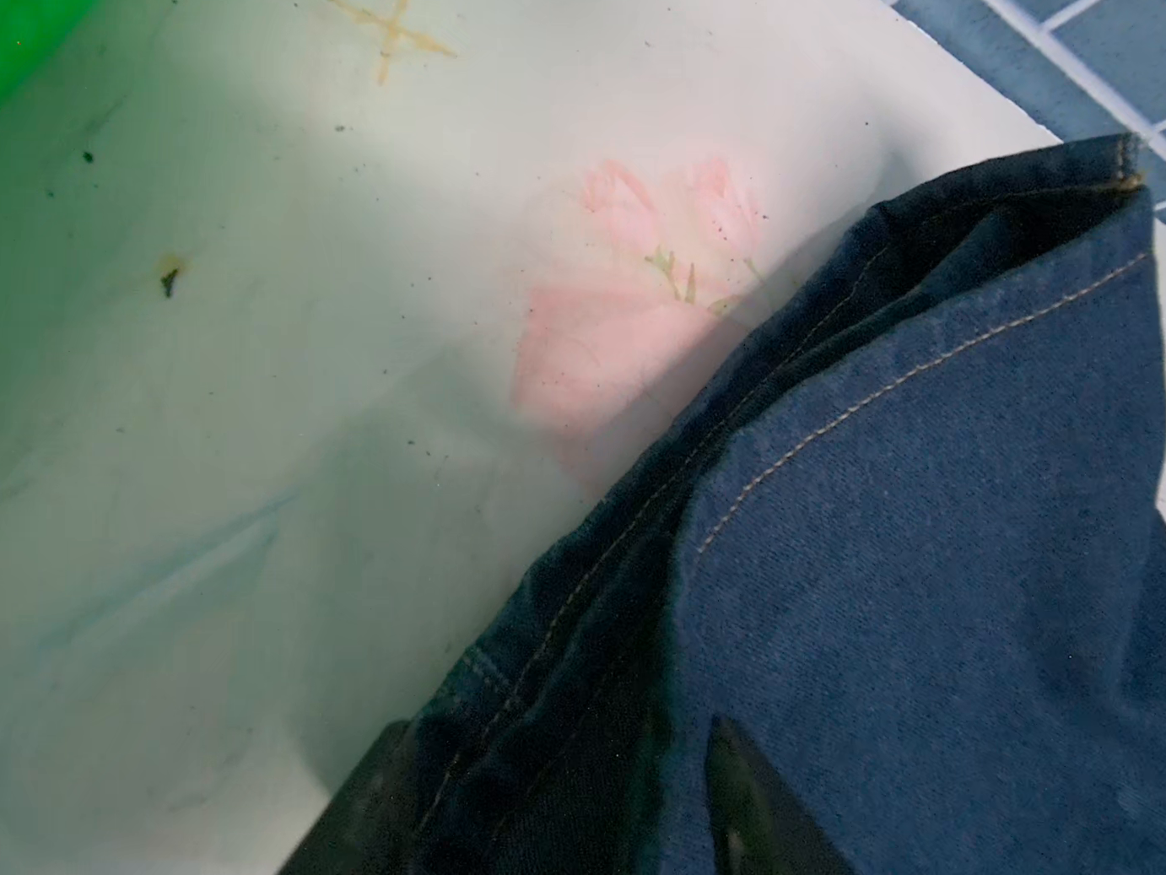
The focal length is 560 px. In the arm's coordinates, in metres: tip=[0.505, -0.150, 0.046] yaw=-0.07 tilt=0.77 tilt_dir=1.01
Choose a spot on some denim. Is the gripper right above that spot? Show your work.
Denim: at (884, 567)
Where the gripper would land: (499, 703)
Offset right in the picture: about 0.088 m
Offset up in the picture: about 0.024 m
Picture right, in the arm's axes = (cos(yaw), sin(yaw)) = (cos(-0.07), sin(-0.07)) = (0.998, -0.070)
Picture up, in the arm's axes = (-sin(yaw), cos(yaw)) = (0.070, 0.998)
Move = offset right * picture right + offset up * picture up = 0.088 * (0.998, -0.070) + 0.024 * (0.070, 0.998) = (0.090, 0.018) m
Target = tip + move = (0.505, -0.150) + (0.090, 0.018) = (0.595, -0.132) m
Length of the move = sqrt(0.090^2 + 0.018^2) = 0.092 m
Lined up (within 0.02 m)? 0.092 >= 0.02, so no
